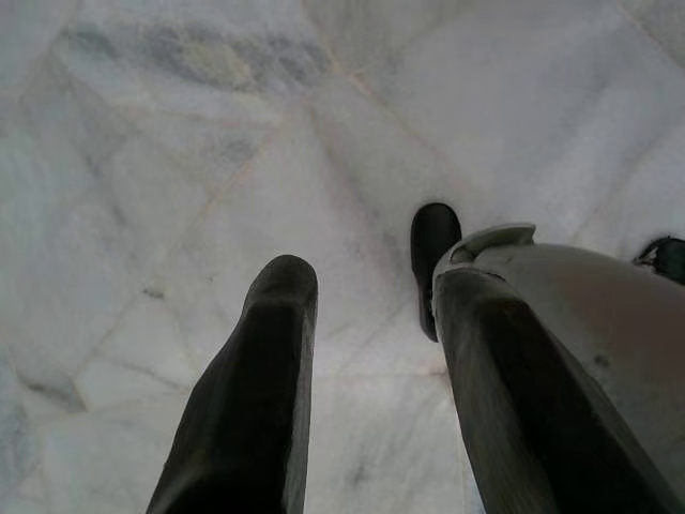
Query: How much distance separates the camera from the point at x=123, y=471? (in centimeters) Leave out the unit.
Result: 70.9
Query: Need to know if the point at x=309, y=152 is further from the camera than the point at x=268, y=281. Return a boolean.
Result: True
Query: From this vantage point, how far off is the point at x=178, y=203? (in centimeters) Leave out the unit.
Result: 62.9
Query: what is distance of the point at x=173, y=70 to the camera
(in centimeters) Leave out the unit.
Result: 59.9
Query: How far away from the viewer does the point at x=373, y=397 sit? (in centimeters) Leave out the unit.
Result: 64.5
Query: The point at x=70, y=303 — depth? (in centimeters) Leave out the unit.
Result: 66.8
Query: Give the 3D distance separating the point at x=373, y=397 and the point at x=123, y=471. (in centimeters) Leave out the unit.
Result: 43.6
Query: Please give distance of the point at x=178, y=203 from the point at x=309, y=152. (in centimeters) Leave out the unit.
Result: 20.7
